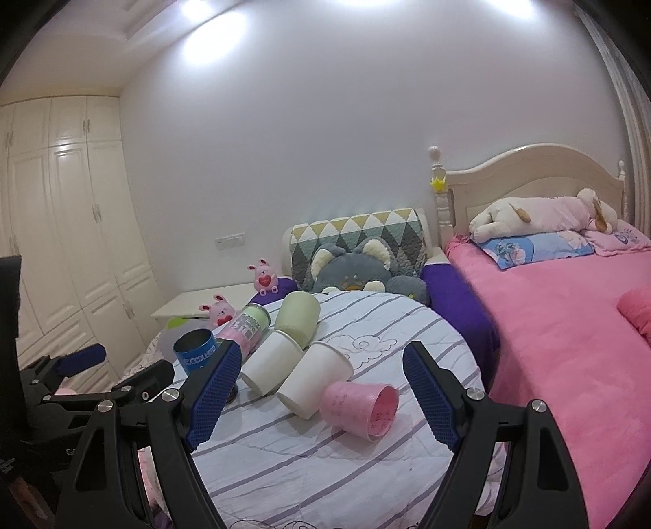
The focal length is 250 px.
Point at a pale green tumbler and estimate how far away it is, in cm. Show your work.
Location: (297, 320)
Edge pixels: (279, 310), (316, 325)
Size in pixels = √((316 − 279)² + (325 − 310)²) = 40 px
Real size ≈ 7.3 cm
Depth = focal length × real size ÷ size in pixels = 250 × 7.3 ÷ 40 = 45.6 cm
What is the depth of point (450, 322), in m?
0.64
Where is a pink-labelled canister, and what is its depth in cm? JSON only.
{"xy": [247, 327], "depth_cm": 43.8}
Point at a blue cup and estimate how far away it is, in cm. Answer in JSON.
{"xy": [193, 351], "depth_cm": 28.3}
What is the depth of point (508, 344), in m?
0.49
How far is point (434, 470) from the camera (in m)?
0.17
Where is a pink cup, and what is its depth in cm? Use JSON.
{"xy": [362, 410], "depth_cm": 21.6}
